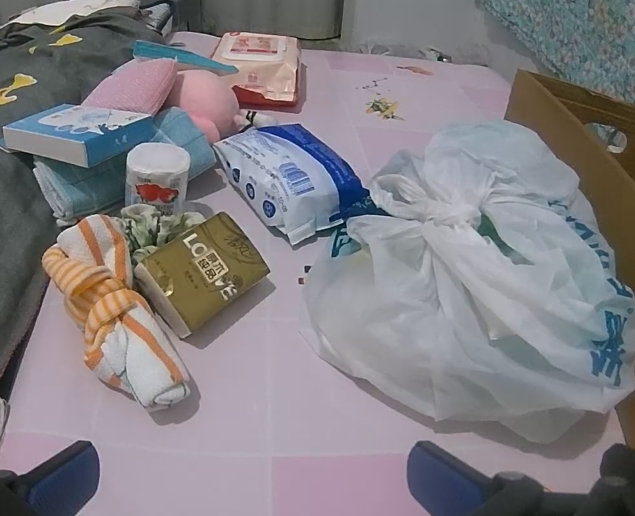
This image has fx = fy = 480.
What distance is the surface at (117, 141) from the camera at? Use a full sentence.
Looking through the camera, the surface at (117, 141) is about 0.324 m away.

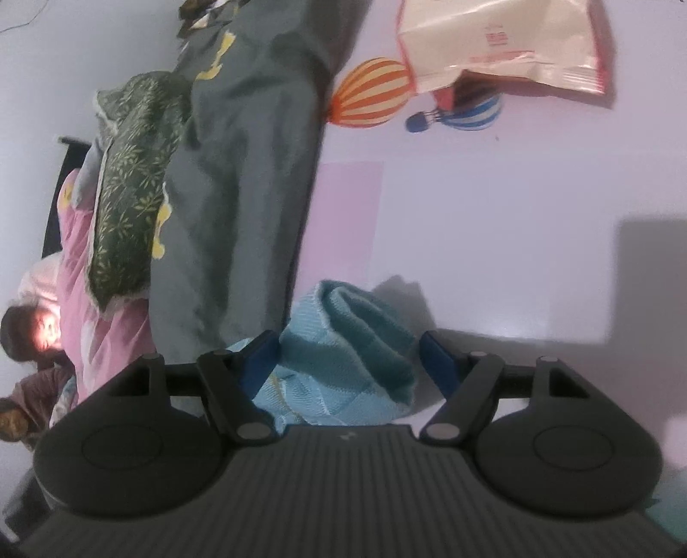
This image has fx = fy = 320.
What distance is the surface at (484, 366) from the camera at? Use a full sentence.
Looking through the camera, the surface at (484, 366) is about 0.082 m away.

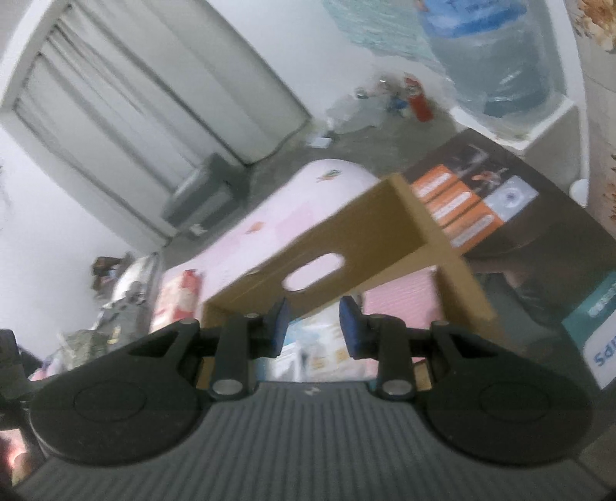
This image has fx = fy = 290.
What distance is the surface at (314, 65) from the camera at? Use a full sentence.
Looking through the camera, the surface at (314, 65) is about 1.672 m away.

